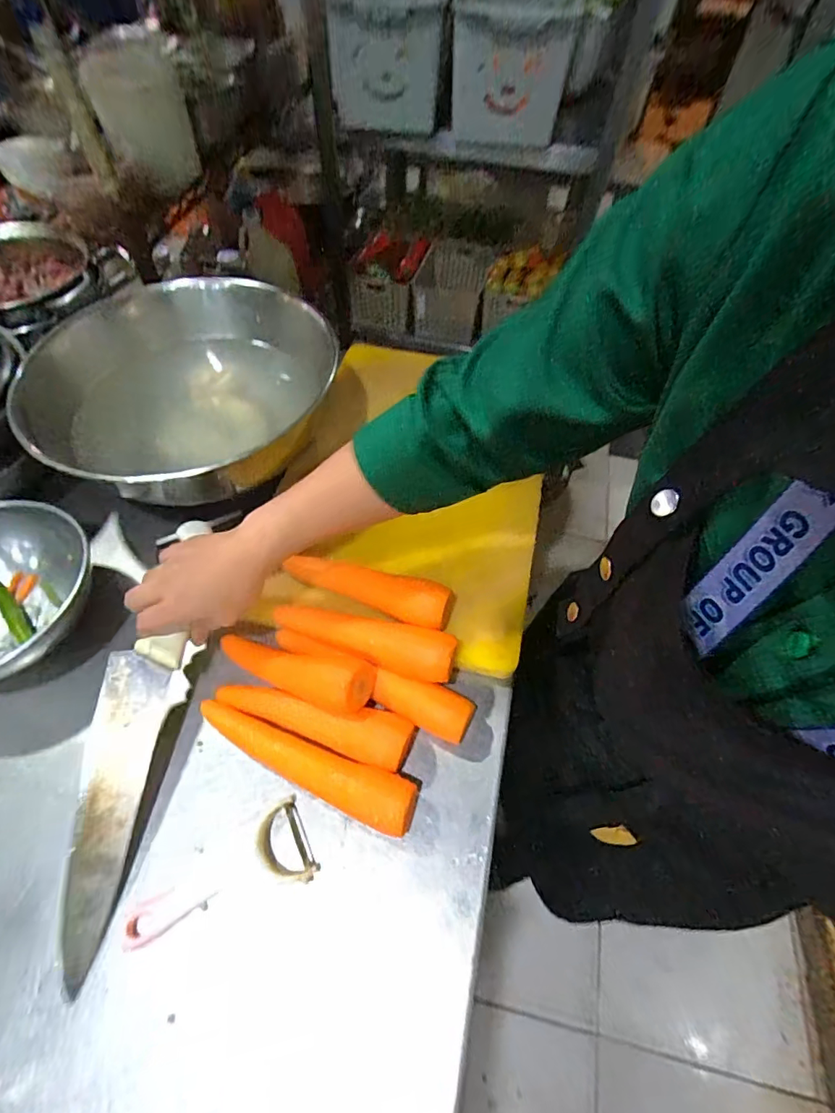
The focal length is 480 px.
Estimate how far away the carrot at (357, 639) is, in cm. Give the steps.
Edges: (273, 621), (454, 661)
True span ~ 17.0 cm
Span in pixels = sqrt((454 - 273)**2 + (661 - 621)**2) = 185 px
Distance = focal length * true span / span in pixels = 480 * 17.0 / 185 = 44.1 cm
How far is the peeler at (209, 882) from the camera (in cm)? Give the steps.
Edges: (122, 942), (319, 863)
True span ~ 16.3 cm
Span in pixels = sqrt((319 - 122)**2 + (942 - 863)**2) = 212 px
Distance = focal length * true span / span in pixels = 480 * 16.3 / 212 = 36.9 cm
